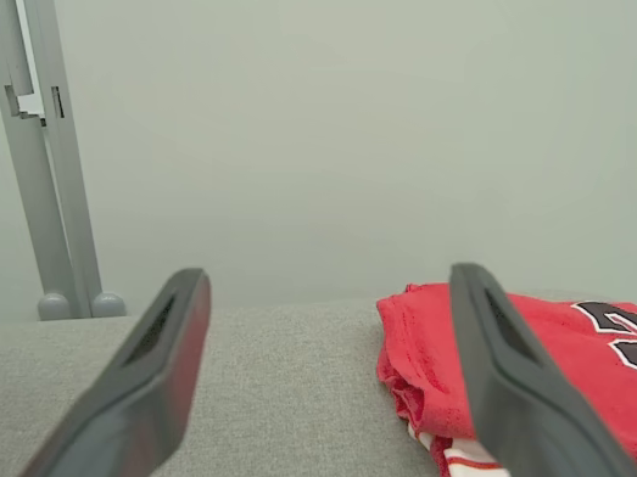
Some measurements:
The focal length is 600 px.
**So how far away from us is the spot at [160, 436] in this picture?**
Around 83 millimetres.

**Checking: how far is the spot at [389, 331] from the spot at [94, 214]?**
Around 478 millimetres.

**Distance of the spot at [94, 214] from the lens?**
Around 731 millimetres.

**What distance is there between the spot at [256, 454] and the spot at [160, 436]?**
Around 248 millimetres.

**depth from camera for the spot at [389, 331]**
Around 386 millimetres.

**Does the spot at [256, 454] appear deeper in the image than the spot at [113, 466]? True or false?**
True.

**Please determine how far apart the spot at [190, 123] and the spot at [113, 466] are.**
Around 664 millimetres.

